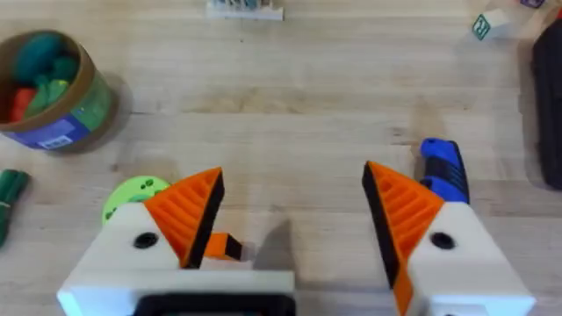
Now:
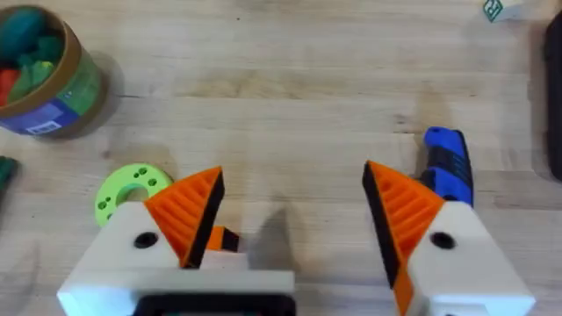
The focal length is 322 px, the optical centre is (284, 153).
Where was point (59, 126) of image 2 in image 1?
[70, 141]
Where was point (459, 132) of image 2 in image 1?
[454, 142]
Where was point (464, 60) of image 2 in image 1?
[456, 75]
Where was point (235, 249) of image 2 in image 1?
[238, 258]
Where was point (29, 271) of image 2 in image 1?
[36, 281]
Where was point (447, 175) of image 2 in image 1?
[443, 183]
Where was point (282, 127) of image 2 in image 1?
[283, 140]
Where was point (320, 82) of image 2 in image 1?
[320, 97]
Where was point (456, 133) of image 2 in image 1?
[450, 144]
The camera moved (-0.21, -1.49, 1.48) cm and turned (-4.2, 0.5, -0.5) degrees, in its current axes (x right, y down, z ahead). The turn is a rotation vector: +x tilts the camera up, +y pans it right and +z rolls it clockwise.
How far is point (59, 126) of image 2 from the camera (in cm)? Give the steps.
Same point in image 1: (70, 141)
Lens distortion: small
Corrected for the turn = (70, 141) rotated by (4.2, -0.5, 0.5) degrees = (65, 115)
Disparity in y = 115 - 126 = -11 px
Pixels from centre = 115 - 153 = -38 px
Depth = (focal length * move down - pixels from centre * move ahead) / disparity = (322 * (-1.49) - (-38) * 1.48) / (-11) = (-479.78 - (-56.24)) / (-11) = -423.54 / (-11) = 38.5 cm
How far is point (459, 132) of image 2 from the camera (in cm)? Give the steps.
Same point in image 1: (454, 142)
Lens distortion: small
Corrected for the turn = (454, 142) rotated by (4.2, -0.5, 0.5) degrees = (451, 120)
Disparity in y = 120 - 132 = -12 px
Pixels from centre = 120 - 153 = -33 px
Depth = (focal length * move down - pixels from centre * move ahead) / disparity = (322 * (-1.49) - (-33) * 1.48) / (-12) = (-479.78 - (-48.84)) / (-12) = -430.94 / (-12) = 35.9 cm
